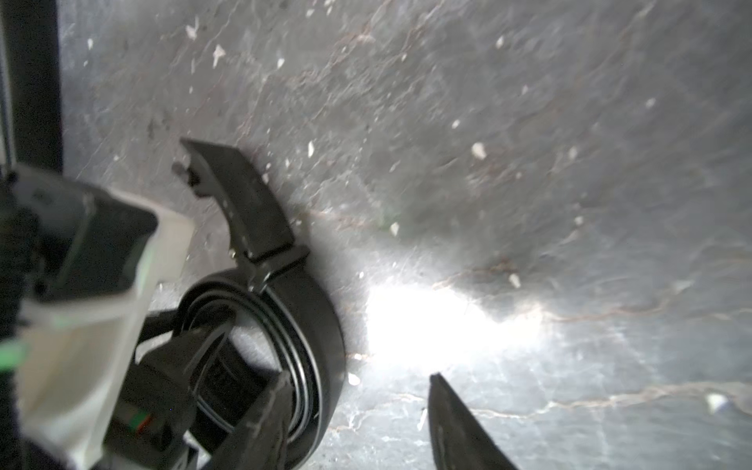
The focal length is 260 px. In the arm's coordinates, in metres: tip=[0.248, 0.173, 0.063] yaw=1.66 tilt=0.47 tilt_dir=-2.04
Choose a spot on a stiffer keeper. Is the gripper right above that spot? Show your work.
Stiffer keeper: at (276, 255)
Where the gripper would land: (406, 312)
Offset right in the image ≈ -0.065 m
Offset up in the image ≈ 0.030 m
Image right, in the arm's axes = (cos(yaw), sin(yaw)) = (cos(1.66), sin(1.66)) = (-0.089, 0.996)
Image up, in the arm's axes = (-sin(yaw), cos(yaw)) = (-0.996, -0.089)
Move = offset right · image right + offset up · image up = -0.065 · (-0.089, 0.996) + 0.030 · (-0.996, -0.089) = (-0.024, -0.067) m
Goal = tip + move = (0.248, 0.173) + (-0.024, -0.067) = (0.224, 0.106) m
Distance to move = √((-0.024)² + (-0.067)²) = 0.071 m
Lined up (within 0.02 m)? 0.071 ≥ 0.02, so no
